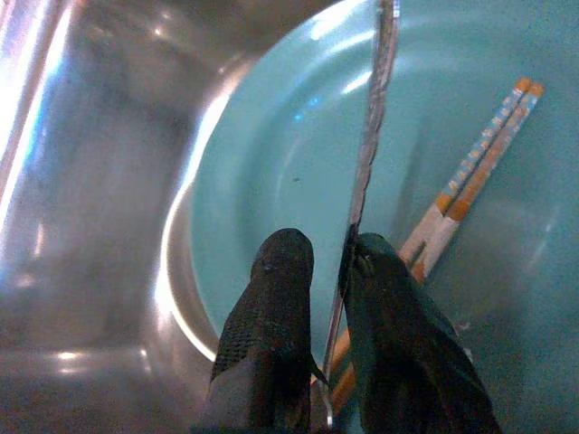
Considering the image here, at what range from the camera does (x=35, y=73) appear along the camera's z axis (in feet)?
0.875

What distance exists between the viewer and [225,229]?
0.202 m

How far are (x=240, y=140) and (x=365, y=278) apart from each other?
156 millimetres

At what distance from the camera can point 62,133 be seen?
0.277m

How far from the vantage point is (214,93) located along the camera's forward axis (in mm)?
315

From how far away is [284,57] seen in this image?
0.209 metres

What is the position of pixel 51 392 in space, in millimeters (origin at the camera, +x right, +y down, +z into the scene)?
(-169, 123, 254)

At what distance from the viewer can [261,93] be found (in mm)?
215

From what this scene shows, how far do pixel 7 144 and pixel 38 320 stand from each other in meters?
0.134

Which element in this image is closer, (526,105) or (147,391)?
(526,105)

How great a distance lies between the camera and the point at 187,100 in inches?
12.37

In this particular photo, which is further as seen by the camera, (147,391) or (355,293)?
(147,391)

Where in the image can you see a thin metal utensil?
(370, 144)

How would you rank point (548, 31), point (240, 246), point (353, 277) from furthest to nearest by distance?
point (240, 246) > point (548, 31) > point (353, 277)

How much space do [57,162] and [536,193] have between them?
30.9 centimetres

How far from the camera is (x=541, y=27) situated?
0.137 m

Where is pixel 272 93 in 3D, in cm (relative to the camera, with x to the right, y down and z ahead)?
(-1.1, -7.2, 21.4)

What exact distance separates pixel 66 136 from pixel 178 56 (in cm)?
10.8
